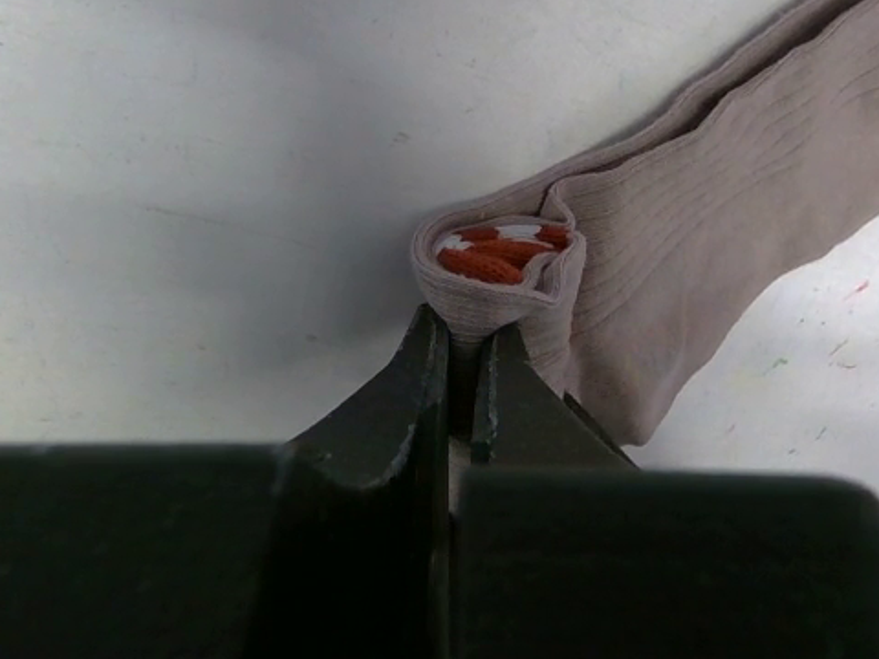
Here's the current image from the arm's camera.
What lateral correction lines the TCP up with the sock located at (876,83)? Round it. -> Right: 0.10 m.
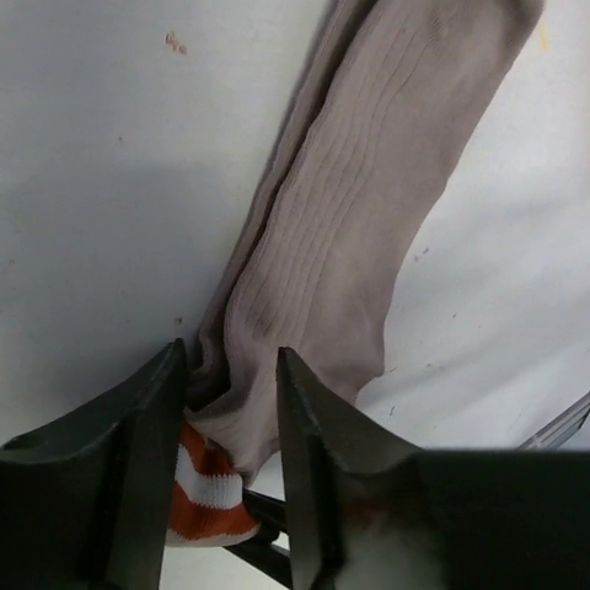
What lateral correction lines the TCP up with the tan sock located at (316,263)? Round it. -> Right: 0.03 m.
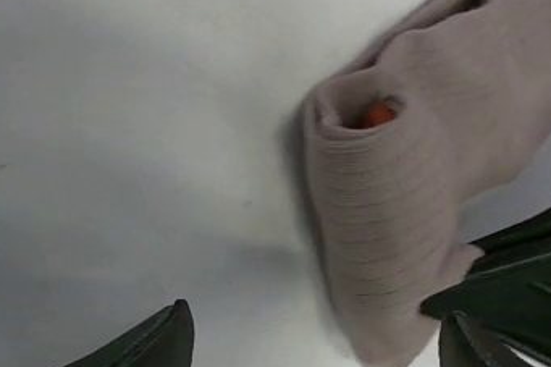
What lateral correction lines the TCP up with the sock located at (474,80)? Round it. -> Right: 0.05 m.
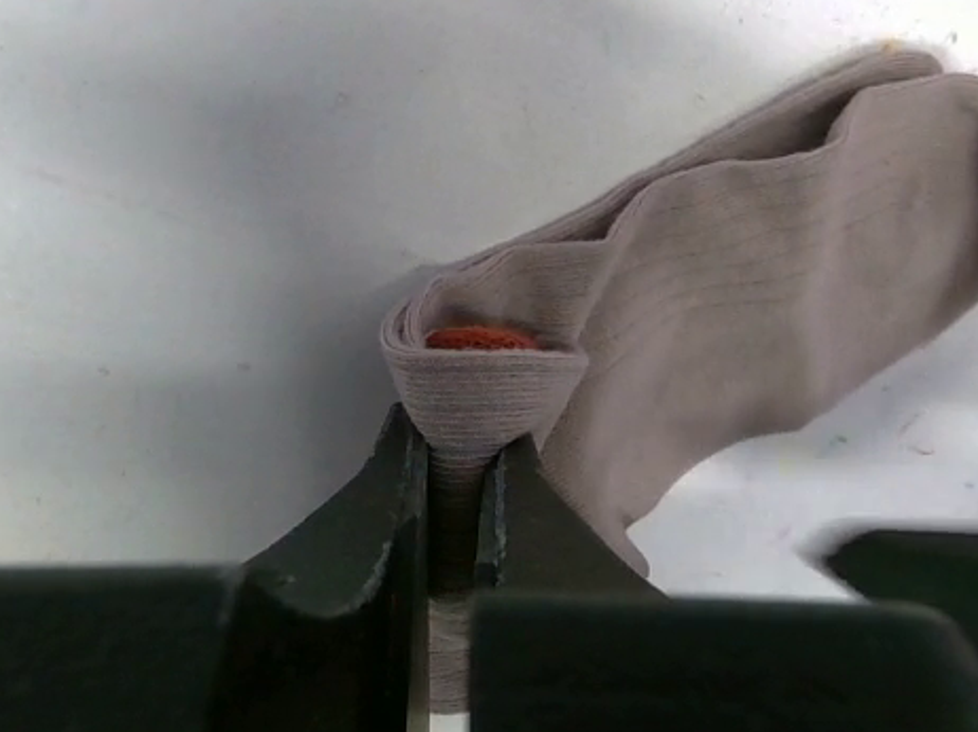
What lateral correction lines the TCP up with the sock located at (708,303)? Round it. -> Right: 0.05 m.
